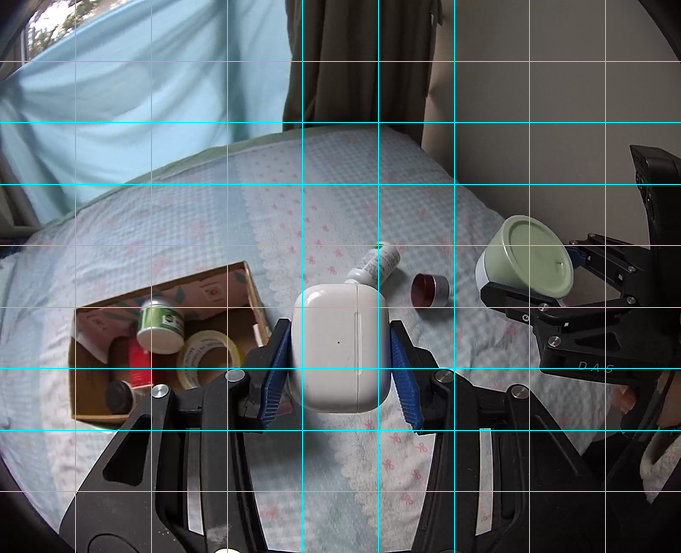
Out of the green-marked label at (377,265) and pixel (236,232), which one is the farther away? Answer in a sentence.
Between the green-marked label at (377,265) and pixel (236,232), the more distant from the lens is pixel (236,232).
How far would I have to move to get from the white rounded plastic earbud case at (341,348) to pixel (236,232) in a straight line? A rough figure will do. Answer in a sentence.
Going straight from the white rounded plastic earbud case at (341,348) to pixel (236,232) covers 43 cm.
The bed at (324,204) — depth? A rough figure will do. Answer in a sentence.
The depth of the bed at (324,204) is 52 cm.
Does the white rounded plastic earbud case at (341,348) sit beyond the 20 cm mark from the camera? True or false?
false
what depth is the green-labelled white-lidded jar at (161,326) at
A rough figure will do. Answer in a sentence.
Looking through the camera, the green-labelled white-lidded jar at (161,326) is about 26 cm away.
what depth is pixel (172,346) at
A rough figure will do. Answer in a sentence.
The z-distance from the camera to pixel (172,346) is 28 cm.
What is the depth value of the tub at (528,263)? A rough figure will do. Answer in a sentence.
The tub at (528,263) has a depth from the camera of 14 cm.
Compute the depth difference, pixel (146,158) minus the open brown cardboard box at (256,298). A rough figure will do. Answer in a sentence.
How much farther pixel (146,158) is than the open brown cardboard box at (256,298) from the camera: 44 cm.
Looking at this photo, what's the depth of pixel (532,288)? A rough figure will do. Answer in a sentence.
In this image, the depth of pixel (532,288) is roughly 13 cm.
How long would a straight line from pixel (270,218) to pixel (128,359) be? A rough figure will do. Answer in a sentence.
Pixel (270,218) and pixel (128,359) are 37 cm apart.
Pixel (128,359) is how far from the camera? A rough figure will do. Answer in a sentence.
From where the picture was taken, pixel (128,359) is about 29 cm away.
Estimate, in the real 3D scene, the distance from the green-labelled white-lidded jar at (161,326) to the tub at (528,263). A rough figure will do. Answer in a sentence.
Going straight from the green-labelled white-lidded jar at (161,326) to the tub at (528,263) covers 38 cm.
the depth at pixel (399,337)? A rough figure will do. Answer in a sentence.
Pixel (399,337) lies at roughly 10 cm from the camera.
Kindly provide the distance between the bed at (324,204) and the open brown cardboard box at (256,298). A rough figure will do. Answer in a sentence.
A string stretched from the bed at (324,204) to the open brown cardboard box at (256,298) would measure 29 cm.
